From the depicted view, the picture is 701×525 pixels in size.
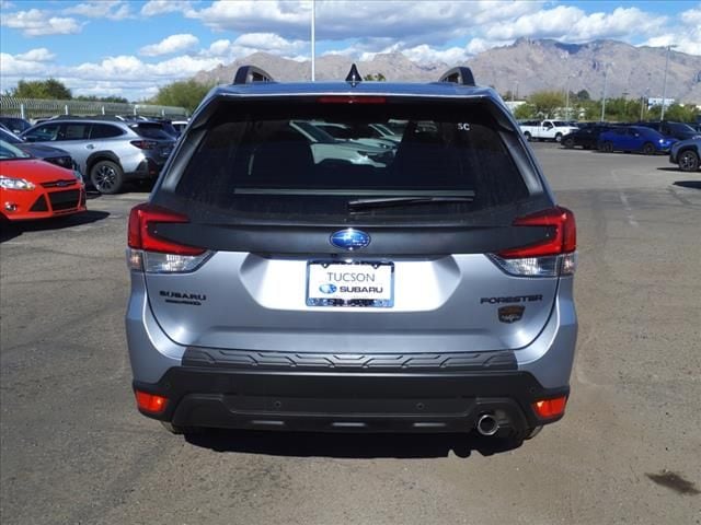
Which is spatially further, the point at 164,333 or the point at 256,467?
the point at 256,467

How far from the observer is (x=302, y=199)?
3.14 meters

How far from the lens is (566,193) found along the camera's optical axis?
17859 millimetres

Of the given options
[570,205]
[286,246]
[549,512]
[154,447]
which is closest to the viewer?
[286,246]

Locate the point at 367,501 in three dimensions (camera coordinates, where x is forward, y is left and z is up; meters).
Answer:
(3.66, -0.08, -1.17)

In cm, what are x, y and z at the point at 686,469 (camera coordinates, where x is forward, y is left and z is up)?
(397, -177, -110)

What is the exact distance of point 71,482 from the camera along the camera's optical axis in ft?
12.6

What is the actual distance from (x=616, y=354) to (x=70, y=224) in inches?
370

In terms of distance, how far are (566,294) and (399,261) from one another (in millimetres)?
782

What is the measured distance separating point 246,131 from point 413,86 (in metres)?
0.84

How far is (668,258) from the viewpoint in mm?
9422

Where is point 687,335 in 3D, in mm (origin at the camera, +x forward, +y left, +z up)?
(6223, -2793, -604)

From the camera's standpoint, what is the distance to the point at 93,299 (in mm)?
7434

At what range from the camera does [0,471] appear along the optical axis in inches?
156

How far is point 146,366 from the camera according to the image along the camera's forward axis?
3.24 m

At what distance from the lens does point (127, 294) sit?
756 cm

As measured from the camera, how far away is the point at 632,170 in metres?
26.5

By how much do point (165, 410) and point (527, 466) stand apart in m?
1.94

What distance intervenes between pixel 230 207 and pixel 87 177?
1484 cm

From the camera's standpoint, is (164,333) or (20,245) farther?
(20,245)

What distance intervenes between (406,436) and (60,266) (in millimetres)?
6137

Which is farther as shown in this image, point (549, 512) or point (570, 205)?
point (570, 205)

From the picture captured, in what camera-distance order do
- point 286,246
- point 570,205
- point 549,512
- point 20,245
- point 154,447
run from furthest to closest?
point 570,205, point 20,245, point 154,447, point 549,512, point 286,246
